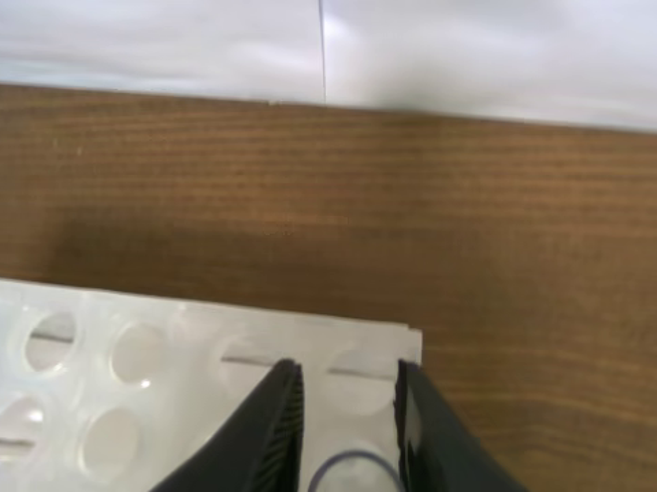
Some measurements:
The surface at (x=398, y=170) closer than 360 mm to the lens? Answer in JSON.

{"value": true}

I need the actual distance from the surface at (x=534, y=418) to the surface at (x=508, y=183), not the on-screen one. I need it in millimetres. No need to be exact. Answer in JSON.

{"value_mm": 123}

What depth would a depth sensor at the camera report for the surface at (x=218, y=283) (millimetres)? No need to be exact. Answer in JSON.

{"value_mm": 229}

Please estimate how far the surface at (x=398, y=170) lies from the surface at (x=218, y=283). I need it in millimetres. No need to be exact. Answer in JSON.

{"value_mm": 116}

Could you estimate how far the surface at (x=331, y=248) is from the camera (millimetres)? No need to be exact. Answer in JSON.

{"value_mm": 234}

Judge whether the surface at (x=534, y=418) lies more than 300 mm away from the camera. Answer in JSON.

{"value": false}

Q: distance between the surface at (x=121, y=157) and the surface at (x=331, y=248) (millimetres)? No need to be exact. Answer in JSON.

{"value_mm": 136}

